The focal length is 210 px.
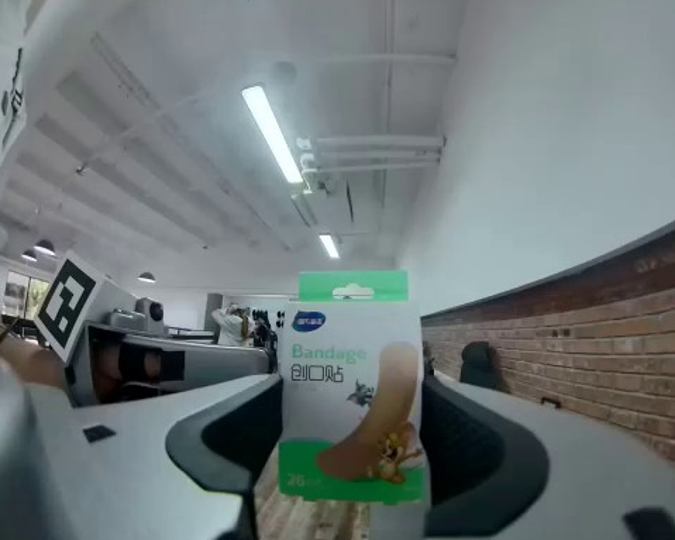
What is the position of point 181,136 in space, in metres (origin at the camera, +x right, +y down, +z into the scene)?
(-2.069, -1.732, 2.179)

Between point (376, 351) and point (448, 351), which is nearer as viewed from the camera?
point (376, 351)

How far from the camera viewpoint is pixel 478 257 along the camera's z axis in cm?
120.0

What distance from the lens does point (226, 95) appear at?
1.730 metres

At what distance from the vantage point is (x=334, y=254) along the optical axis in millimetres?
5004

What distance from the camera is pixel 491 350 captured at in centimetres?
120.3

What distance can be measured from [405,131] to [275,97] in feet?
4.503

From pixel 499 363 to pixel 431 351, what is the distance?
1696 millimetres

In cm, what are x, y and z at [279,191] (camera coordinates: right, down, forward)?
(-101.5, -136.7, 352.4)

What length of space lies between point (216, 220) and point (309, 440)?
5446mm

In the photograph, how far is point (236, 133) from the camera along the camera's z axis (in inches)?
89.23

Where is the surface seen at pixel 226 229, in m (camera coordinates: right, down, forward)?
(-2.866, -1.045, 5.119)

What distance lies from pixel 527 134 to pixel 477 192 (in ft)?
1.842

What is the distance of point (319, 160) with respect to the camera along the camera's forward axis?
1942 mm

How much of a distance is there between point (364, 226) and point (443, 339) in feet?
9.121

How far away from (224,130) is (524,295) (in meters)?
3.319

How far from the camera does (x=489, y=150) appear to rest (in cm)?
94.2

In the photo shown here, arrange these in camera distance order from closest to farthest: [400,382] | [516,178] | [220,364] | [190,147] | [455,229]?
[400,382]
[220,364]
[516,178]
[455,229]
[190,147]

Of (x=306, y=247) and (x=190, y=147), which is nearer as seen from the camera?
(x=190, y=147)

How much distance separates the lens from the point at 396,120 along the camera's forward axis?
5.991 ft

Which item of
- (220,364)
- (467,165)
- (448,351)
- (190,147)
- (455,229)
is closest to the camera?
(220,364)

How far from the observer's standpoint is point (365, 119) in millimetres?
1976

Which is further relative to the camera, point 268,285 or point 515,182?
point 268,285
